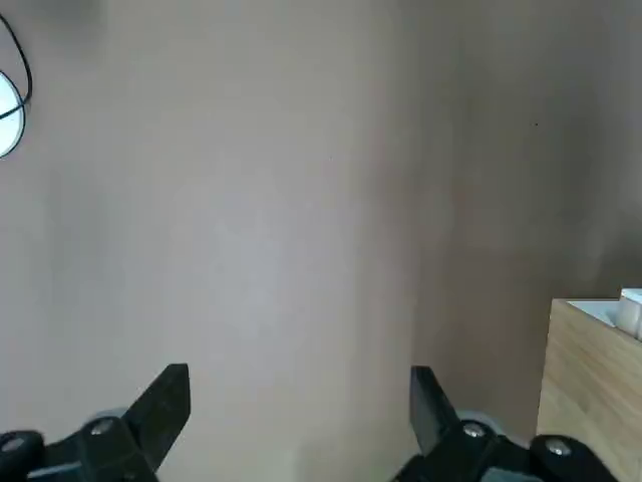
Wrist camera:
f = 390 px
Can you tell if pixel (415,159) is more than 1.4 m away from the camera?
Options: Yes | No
No
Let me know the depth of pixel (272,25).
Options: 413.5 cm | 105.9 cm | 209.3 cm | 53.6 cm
53.6 cm
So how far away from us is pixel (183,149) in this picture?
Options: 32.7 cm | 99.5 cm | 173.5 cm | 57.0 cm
57.0 cm
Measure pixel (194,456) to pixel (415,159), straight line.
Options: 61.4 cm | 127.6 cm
61.4 cm
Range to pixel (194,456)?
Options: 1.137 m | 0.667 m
0.667 m
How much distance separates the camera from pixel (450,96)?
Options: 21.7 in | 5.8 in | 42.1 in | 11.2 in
21.7 in
